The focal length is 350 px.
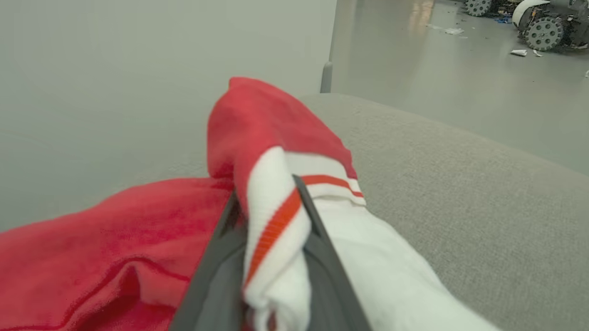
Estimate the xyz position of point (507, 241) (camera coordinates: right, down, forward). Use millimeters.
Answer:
(191, 69, 331)

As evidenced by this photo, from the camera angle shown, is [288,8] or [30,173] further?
[288,8]

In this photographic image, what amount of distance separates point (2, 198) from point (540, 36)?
2.997 metres

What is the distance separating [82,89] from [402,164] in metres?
0.489

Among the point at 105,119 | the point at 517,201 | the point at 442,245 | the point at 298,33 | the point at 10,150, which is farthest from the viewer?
the point at 298,33

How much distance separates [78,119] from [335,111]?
0.416 meters

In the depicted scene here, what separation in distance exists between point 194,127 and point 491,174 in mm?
562

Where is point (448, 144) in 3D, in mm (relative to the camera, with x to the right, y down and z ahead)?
(205, -29, 489)

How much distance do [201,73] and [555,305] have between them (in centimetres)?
65.5

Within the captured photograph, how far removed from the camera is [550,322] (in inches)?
10.43

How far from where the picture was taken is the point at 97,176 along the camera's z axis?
1.987 ft

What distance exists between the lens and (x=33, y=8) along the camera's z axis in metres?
0.425

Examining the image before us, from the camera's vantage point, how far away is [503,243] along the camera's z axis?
32.8 centimetres

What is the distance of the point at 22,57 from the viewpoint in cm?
43.7

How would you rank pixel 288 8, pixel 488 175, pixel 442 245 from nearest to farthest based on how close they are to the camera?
pixel 442 245 → pixel 488 175 → pixel 288 8

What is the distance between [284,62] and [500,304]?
2.534 ft

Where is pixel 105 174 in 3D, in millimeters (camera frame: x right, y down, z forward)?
(-353, 17, 616)

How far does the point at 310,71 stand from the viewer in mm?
1038

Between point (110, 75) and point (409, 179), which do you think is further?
point (110, 75)

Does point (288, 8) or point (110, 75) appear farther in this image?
point (288, 8)

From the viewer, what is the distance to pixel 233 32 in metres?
0.736

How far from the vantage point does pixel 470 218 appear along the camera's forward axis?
0.353m

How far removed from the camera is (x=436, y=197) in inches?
14.73
